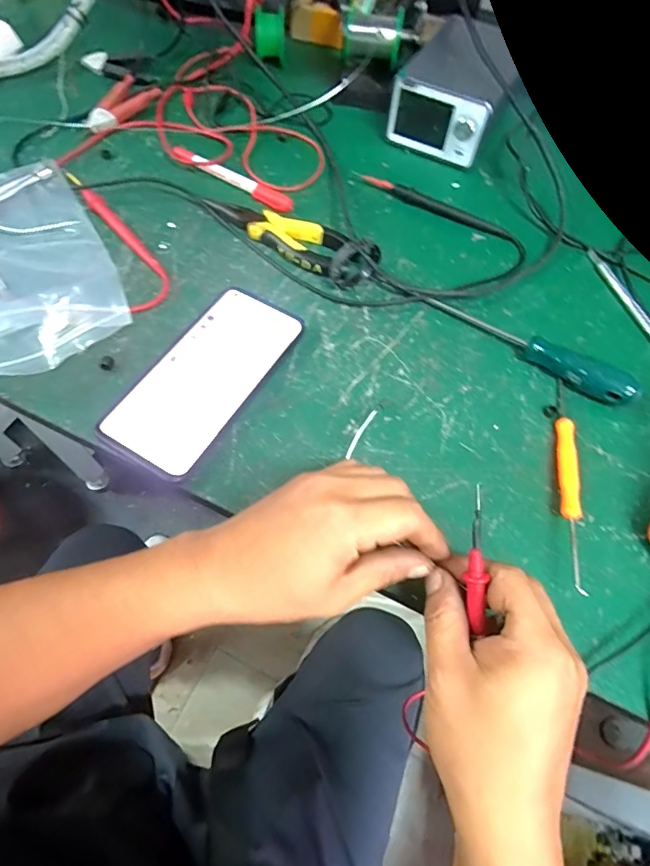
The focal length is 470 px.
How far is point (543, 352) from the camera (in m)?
0.361
